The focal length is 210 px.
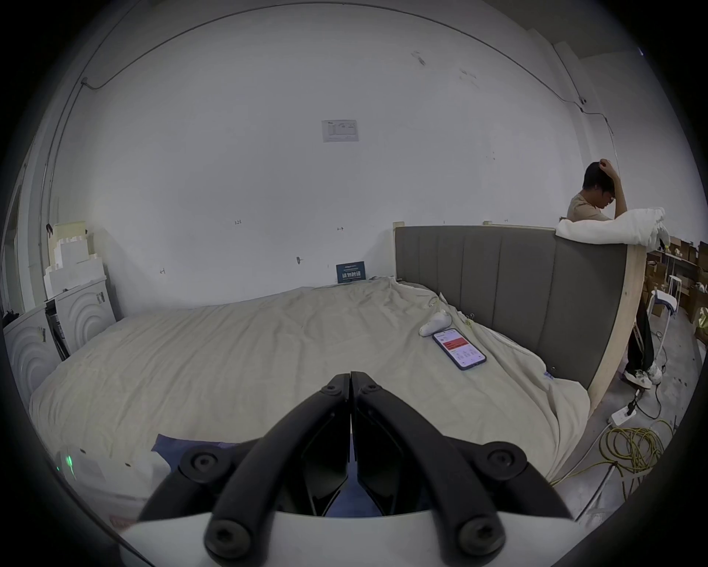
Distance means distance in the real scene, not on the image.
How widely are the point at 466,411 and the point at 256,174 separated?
140.2cm

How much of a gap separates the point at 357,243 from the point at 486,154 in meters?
1.363

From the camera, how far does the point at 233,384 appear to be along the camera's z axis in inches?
16.92

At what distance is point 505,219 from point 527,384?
1.700m

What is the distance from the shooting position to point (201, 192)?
99.3cm

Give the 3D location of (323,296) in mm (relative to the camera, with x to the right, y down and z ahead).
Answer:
(-154, 63, 1031)

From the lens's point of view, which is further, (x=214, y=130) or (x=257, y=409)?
(x=214, y=130)

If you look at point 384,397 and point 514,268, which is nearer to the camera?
point 384,397

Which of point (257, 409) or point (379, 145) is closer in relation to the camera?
point (257, 409)

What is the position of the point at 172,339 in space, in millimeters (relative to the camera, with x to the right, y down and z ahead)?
(-759, 231, 638)

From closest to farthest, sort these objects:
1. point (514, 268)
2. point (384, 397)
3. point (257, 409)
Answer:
point (384, 397), point (257, 409), point (514, 268)

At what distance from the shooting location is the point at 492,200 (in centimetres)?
140.6

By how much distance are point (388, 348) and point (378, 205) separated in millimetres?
966

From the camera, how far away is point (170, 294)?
1.077 metres

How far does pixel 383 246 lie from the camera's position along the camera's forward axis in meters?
1.313

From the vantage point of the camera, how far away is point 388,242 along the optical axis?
1.314 metres

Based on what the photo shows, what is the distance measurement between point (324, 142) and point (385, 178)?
0.446 metres

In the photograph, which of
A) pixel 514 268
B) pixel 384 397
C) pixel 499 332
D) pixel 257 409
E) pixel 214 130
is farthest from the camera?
pixel 214 130

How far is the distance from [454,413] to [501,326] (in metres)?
0.290

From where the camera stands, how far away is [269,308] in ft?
3.093

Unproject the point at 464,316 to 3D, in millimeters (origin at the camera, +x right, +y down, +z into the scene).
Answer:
(338, 101, 580)

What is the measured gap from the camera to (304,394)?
408mm

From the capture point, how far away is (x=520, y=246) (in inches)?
15.19
